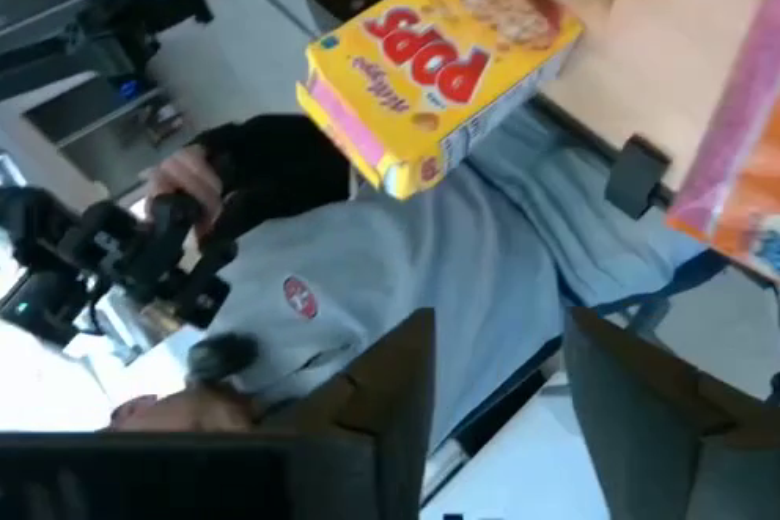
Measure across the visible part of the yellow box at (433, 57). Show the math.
Real size ≈ 7.7 cm
Endpoints: (382, 2), (495, 124)
Size in the image = √((495 - 382)² + (124 - 2)²) = 166 px
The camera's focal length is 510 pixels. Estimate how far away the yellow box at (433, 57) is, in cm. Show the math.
Depth = focal length · real size / size in the image = 510 · 7.7 / 166 = 23.7 cm
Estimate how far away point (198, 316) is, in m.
0.551
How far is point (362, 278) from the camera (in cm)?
59.9
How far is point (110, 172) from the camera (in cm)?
472.4
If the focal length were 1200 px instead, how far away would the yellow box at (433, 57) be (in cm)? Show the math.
Depth = focal length · real size / size in the image = 1200 · 7.7 / 166 = 55.7 cm
